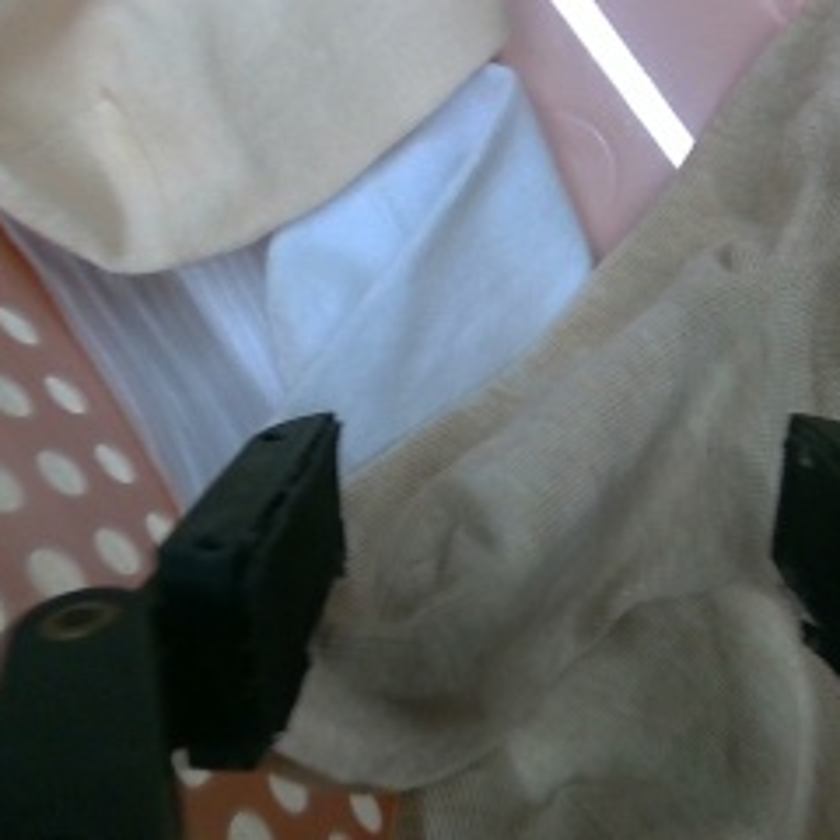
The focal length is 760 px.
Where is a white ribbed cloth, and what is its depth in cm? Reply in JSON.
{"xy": [418, 299], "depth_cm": 12.8}
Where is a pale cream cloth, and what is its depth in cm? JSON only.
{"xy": [187, 106], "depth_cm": 13.0}
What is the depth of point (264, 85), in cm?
13.2
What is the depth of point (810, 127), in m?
0.141
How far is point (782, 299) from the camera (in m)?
0.125
